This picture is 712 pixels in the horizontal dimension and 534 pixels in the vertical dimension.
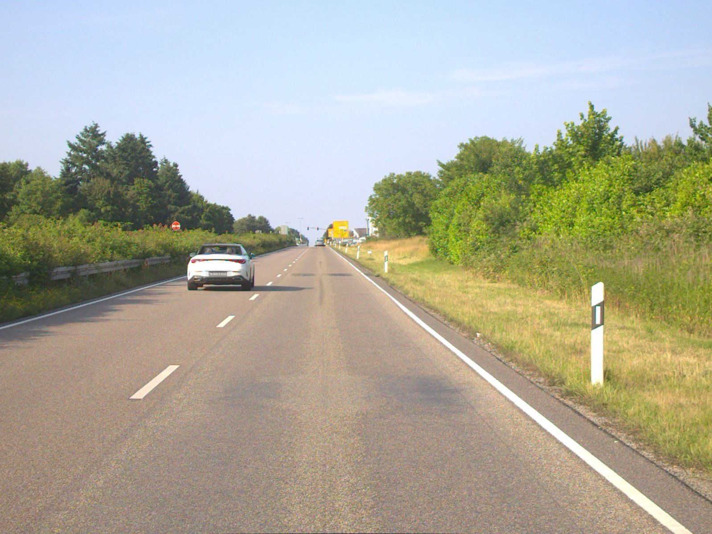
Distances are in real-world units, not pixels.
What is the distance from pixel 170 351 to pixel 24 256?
1112cm

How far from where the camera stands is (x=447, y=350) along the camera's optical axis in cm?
2125

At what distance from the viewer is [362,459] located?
1074cm

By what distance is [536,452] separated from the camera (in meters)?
11.1

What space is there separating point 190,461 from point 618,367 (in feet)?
30.3

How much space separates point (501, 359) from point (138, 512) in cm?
1161

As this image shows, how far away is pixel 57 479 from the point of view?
382 inches

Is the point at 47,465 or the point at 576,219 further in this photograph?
the point at 576,219

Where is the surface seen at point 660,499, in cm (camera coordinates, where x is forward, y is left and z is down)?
(909, -181, 137)

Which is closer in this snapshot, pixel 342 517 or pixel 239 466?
pixel 342 517

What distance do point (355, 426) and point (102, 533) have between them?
4756mm

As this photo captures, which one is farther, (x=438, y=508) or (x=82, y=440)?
(x=82, y=440)

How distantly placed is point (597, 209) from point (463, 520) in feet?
150

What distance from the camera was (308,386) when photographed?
15903 mm

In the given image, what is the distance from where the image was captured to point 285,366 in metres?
18.5

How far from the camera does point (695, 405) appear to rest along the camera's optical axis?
14570mm

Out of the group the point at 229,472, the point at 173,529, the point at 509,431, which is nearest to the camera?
the point at 173,529

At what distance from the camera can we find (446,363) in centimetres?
1897

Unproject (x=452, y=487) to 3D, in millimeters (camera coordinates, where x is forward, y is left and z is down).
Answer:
(9597, -609, 1374)

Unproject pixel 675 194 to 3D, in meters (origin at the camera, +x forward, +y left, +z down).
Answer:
(50.54, -10.56, -2.39)

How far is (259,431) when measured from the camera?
12267 mm

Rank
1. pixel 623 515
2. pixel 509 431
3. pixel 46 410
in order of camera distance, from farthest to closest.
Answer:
1. pixel 46 410
2. pixel 509 431
3. pixel 623 515

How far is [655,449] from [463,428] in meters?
1.62
